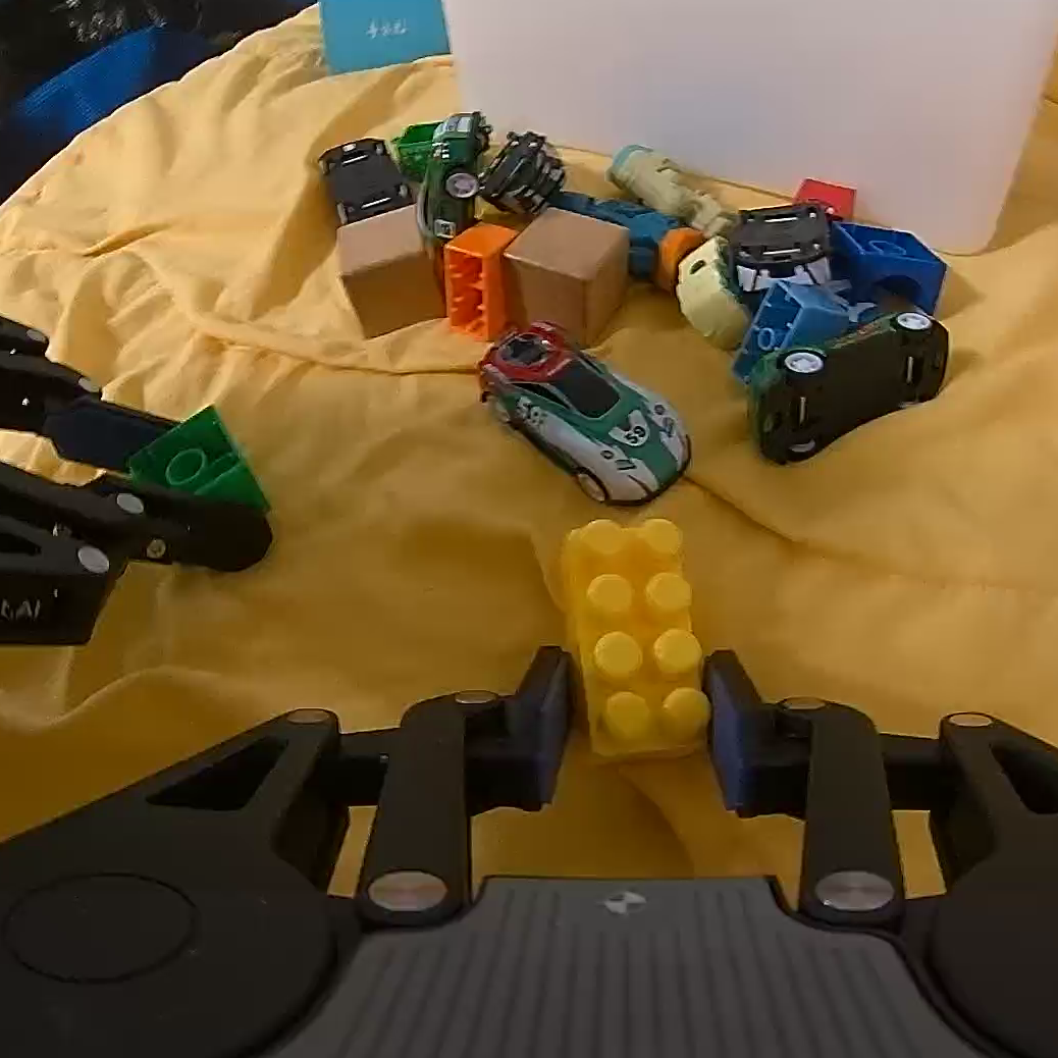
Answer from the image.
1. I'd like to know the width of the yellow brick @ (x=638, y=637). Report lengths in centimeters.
2.2 cm
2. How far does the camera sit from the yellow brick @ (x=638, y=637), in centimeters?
13.4 cm
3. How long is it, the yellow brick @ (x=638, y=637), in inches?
1.8 in
